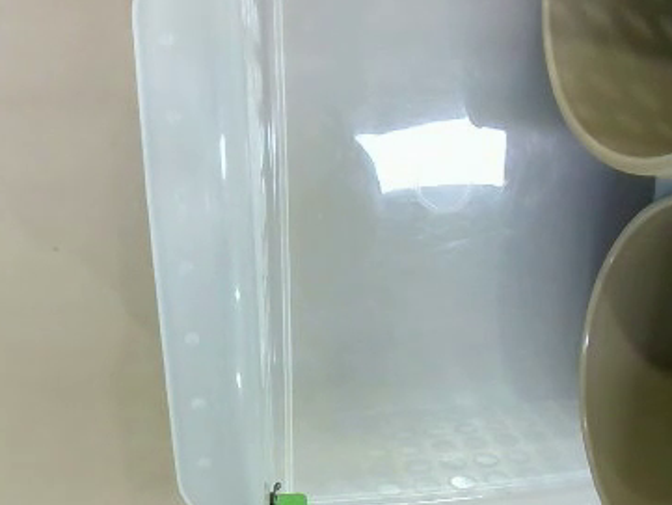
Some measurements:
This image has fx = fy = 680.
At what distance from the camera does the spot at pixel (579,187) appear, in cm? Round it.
That's 19cm.
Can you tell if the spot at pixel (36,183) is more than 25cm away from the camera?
No.
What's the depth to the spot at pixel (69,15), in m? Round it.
It's 0.16m away.
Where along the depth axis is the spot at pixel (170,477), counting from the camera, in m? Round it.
About 0.20m from the camera.
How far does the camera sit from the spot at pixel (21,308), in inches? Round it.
Estimated at 7in.
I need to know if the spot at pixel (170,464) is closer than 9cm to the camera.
No.
